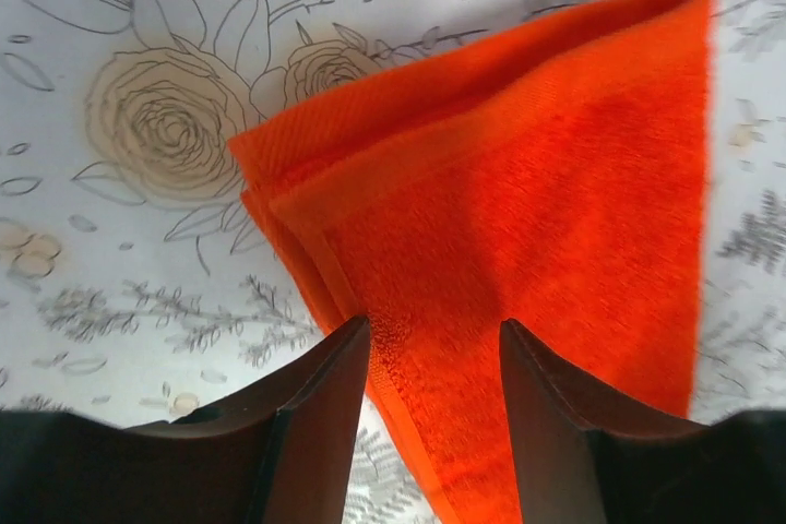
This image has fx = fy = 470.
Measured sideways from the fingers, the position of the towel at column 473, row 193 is 1.2 centimeters to the right.
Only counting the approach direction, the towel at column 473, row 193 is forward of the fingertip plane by 2.8 centimeters.
